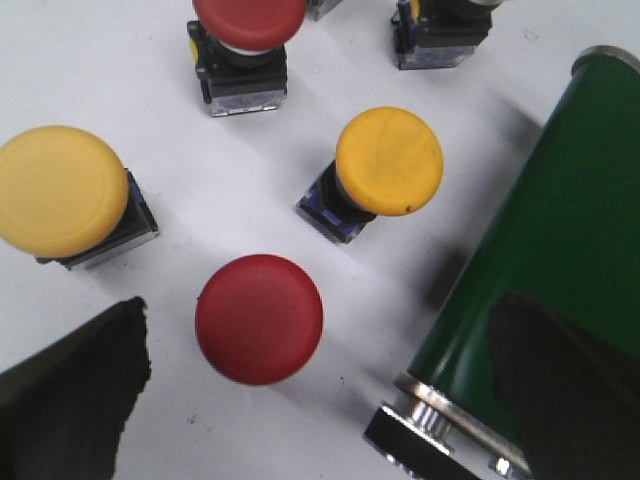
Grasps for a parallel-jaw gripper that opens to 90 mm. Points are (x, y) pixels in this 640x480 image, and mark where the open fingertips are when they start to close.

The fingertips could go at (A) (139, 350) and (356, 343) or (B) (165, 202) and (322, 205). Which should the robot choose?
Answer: A

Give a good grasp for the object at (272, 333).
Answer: [[220, 403], [285, 236]]

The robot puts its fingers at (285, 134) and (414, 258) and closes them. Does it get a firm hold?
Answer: Yes

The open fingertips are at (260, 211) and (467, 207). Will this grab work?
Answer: Yes

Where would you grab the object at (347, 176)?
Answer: [[318, 118], [415, 240]]

